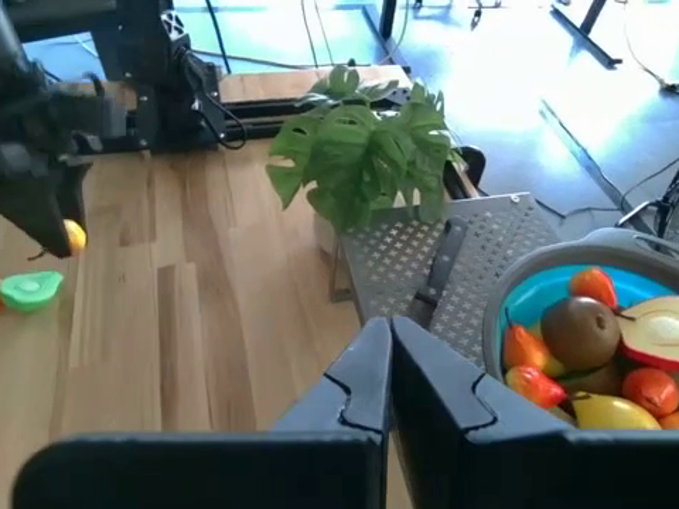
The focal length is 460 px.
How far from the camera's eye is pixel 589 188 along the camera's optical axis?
200.3 centimetres

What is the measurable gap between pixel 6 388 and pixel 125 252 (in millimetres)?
184

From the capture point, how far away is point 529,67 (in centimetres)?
262.6

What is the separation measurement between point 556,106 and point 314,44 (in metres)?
1.352

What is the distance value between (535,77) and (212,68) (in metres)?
2.339

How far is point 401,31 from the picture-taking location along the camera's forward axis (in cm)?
267.4

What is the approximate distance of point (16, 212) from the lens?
0.364 m

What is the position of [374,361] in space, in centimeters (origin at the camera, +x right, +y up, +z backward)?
(0.6, -1.8, -7.9)

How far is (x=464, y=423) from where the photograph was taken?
59mm

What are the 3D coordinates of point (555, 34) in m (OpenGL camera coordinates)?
(1.393, 1.420, -2.895)

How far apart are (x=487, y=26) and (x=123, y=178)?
9.564 ft

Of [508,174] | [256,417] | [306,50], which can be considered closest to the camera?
[256,417]

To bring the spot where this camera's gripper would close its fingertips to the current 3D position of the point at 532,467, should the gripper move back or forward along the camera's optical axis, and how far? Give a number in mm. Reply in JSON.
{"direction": "back", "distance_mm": 68}

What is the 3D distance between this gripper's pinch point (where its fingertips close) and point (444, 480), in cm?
4.6

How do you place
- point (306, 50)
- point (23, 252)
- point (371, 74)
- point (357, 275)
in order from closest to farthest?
point (357, 275), point (23, 252), point (371, 74), point (306, 50)

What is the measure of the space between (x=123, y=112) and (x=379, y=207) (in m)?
0.238

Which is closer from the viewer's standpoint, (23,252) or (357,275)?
(357,275)

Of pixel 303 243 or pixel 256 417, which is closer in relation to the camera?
pixel 256 417

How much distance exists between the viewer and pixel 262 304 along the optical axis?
52.9cm

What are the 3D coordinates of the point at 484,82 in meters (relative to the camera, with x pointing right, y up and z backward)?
(0.797, 0.942, -2.481)

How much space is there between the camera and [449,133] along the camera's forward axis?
1.408 ft

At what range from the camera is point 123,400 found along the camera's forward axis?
1.476 feet

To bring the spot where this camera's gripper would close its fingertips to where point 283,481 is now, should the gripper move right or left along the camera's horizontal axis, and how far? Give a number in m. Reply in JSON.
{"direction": "left", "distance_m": 0.017}

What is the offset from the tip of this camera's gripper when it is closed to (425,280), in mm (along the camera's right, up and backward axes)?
(62, -4, -290)

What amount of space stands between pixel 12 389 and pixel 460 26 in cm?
307.9

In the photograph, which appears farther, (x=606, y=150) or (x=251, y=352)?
(x=606, y=150)

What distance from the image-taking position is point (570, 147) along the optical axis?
218.0cm
